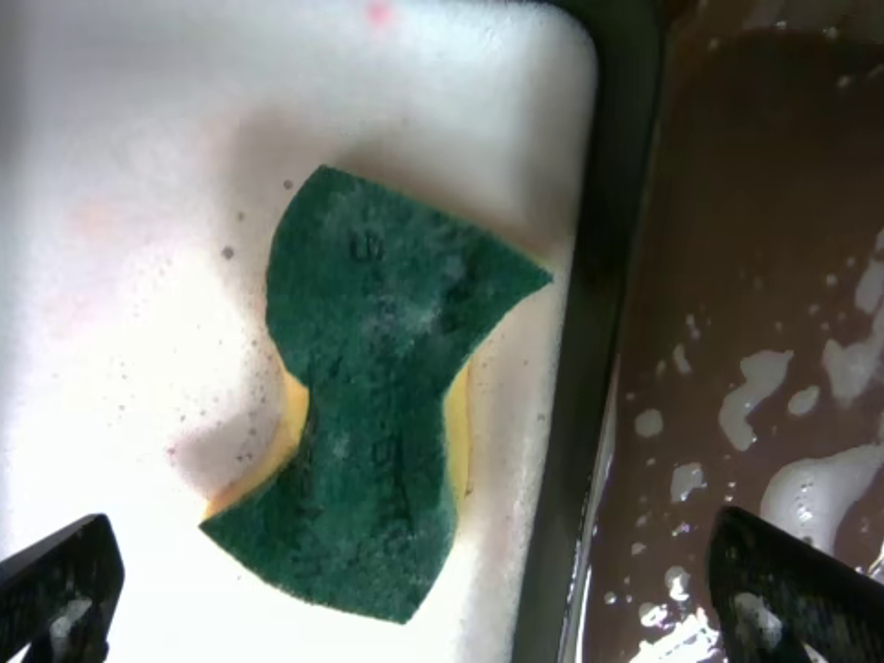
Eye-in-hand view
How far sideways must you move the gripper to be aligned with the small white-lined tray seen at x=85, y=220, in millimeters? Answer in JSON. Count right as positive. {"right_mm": -97}
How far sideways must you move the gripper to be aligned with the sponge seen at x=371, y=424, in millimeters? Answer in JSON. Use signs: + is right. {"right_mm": -12}
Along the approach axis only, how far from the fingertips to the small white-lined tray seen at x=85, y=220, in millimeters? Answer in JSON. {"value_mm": 101}
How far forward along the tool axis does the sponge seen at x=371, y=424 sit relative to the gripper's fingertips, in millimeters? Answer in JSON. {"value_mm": 68}
